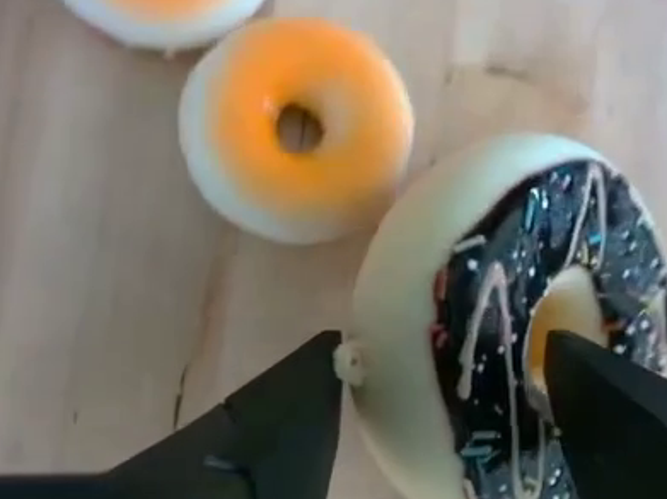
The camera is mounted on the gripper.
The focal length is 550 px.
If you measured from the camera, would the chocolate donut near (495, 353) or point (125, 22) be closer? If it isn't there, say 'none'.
The chocolate donut near (495, 353).

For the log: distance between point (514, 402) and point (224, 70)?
8.8 centimetres.

